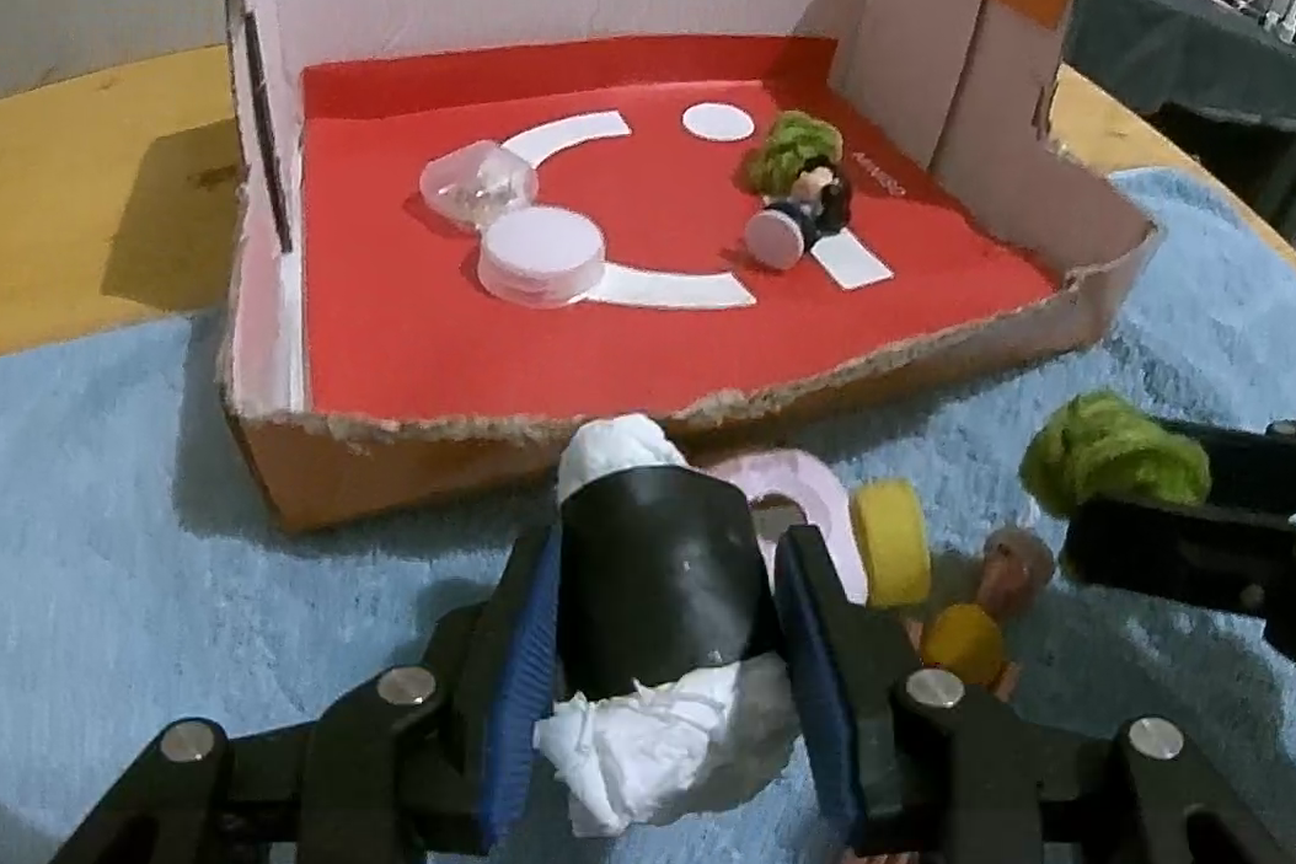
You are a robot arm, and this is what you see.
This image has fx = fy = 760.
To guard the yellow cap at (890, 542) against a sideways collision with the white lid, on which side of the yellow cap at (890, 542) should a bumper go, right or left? left
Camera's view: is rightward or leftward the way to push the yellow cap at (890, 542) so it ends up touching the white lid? leftward
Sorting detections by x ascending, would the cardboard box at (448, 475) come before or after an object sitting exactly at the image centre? before
